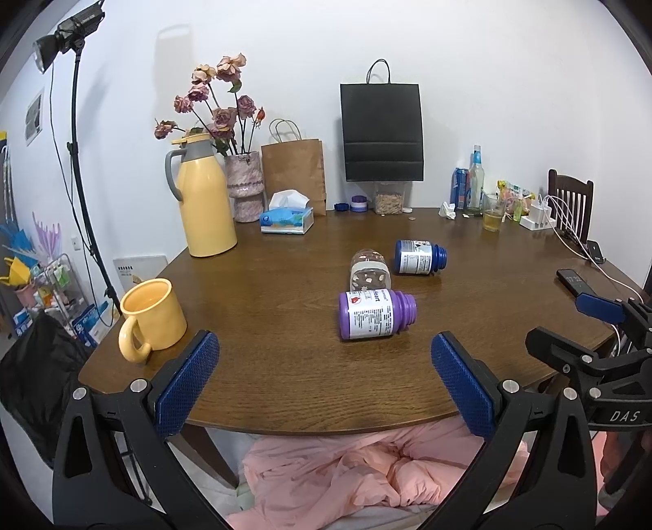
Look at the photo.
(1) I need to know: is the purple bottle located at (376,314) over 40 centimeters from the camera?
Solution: No
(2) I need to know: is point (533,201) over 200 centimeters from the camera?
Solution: No
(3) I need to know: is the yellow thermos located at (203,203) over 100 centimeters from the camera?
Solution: No
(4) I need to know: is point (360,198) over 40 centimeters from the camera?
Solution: Yes
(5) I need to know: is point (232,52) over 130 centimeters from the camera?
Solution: No
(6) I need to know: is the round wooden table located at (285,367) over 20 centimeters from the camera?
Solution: Yes
